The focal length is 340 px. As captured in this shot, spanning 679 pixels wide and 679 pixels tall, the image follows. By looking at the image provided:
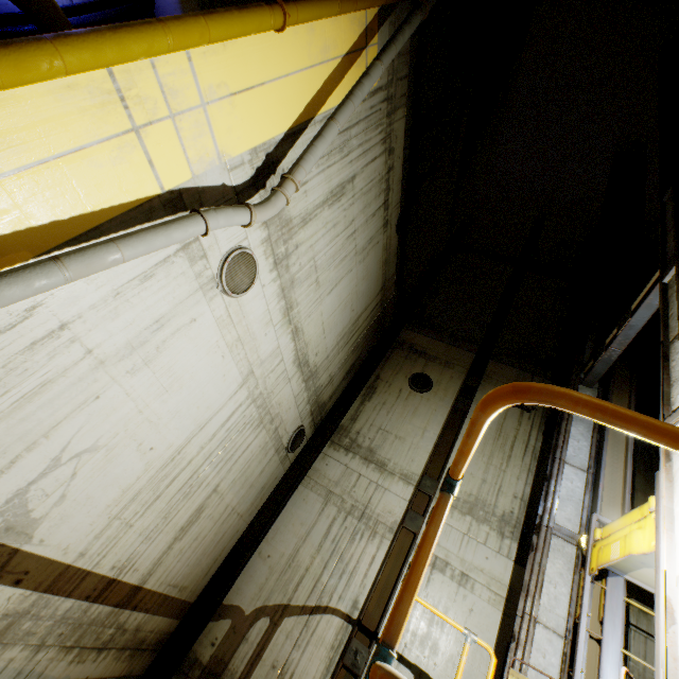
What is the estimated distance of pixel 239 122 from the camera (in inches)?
178

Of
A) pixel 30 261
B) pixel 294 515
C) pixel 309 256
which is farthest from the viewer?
pixel 294 515

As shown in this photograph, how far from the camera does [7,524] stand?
376cm

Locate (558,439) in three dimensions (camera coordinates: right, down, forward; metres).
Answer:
(4.83, 2.21, 7.48)

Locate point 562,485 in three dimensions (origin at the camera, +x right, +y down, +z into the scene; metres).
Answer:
(4.48, 2.93, 6.82)

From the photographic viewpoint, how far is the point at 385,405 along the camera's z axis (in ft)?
37.1

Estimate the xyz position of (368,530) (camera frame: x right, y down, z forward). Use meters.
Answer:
(0.76, 4.97, 8.80)

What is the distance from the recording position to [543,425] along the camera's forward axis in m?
10.5

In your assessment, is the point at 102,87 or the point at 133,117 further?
the point at 133,117

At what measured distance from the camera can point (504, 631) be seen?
7.31 meters

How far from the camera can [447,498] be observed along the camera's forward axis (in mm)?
2000

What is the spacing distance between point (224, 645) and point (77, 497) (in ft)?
18.6

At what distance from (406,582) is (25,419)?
407cm

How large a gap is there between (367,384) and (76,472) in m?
8.80

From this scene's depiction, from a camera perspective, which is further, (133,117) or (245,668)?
(245,668)

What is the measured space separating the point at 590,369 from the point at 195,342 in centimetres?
907

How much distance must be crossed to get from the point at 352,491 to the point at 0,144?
31.0ft

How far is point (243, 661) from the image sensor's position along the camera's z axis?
7266mm

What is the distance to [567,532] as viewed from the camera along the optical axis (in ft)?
20.4

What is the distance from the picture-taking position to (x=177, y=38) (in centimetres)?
318

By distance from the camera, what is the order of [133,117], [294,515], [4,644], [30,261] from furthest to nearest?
[294,515], [4,644], [133,117], [30,261]

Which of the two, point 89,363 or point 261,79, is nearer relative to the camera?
point 89,363

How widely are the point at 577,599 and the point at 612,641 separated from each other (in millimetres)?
625
